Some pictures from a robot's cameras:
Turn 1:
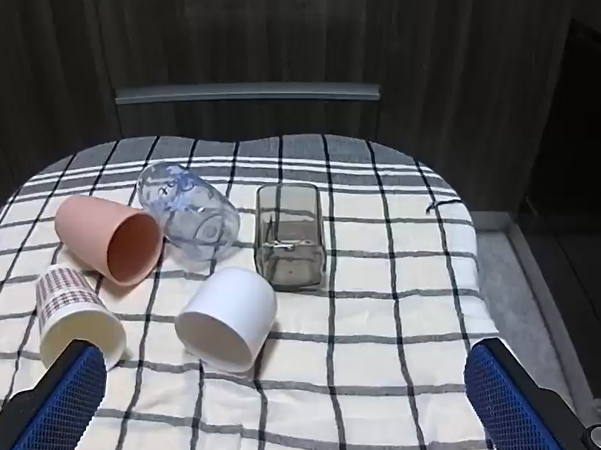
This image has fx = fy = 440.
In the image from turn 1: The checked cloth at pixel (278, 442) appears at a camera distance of 28.8 cm.
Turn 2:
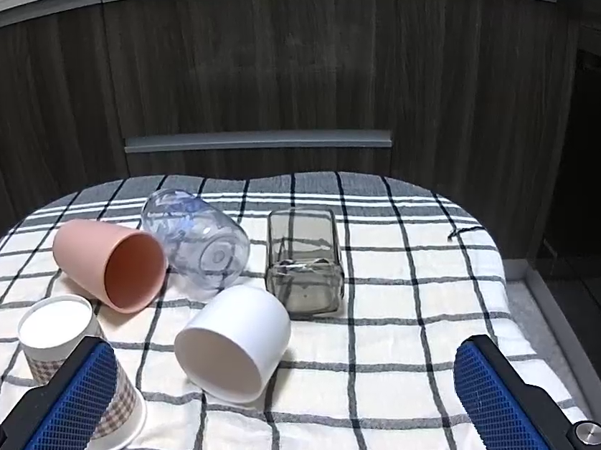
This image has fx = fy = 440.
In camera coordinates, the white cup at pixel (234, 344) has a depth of 25.8 cm.
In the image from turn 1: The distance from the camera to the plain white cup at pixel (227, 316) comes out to 30.4 cm.
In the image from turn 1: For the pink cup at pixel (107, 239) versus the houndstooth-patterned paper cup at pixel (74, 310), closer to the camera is the houndstooth-patterned paper cup.
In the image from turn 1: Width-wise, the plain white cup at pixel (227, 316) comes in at 6.2 cm.
